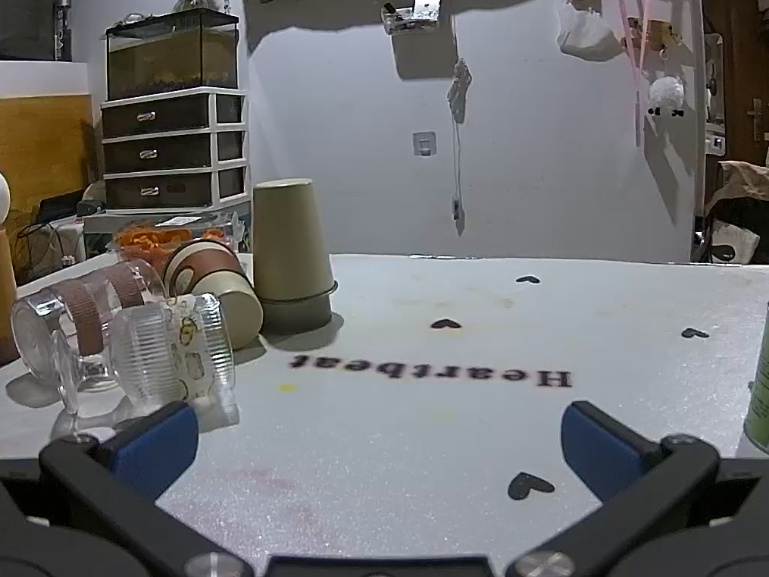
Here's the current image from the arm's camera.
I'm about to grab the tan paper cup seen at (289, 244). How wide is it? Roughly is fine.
Approximately 63 millimeters.
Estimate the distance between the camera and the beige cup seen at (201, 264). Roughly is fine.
Approximately 473 millimeters.
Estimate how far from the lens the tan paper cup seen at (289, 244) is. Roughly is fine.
Approximately 487 millimeters.
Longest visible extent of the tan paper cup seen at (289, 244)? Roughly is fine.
Approximately 105 millimeters.
